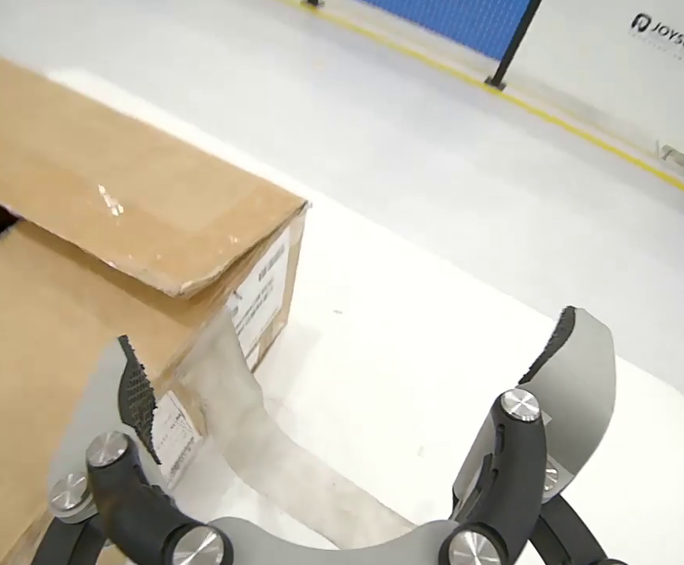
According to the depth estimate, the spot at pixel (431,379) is 37.2 centimeters from the camera.
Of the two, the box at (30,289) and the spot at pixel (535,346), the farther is the spot at pixel (535,346).
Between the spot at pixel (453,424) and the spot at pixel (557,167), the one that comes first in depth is the spot at pixel (453,424).
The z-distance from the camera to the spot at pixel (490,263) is 146.4 centimeters.
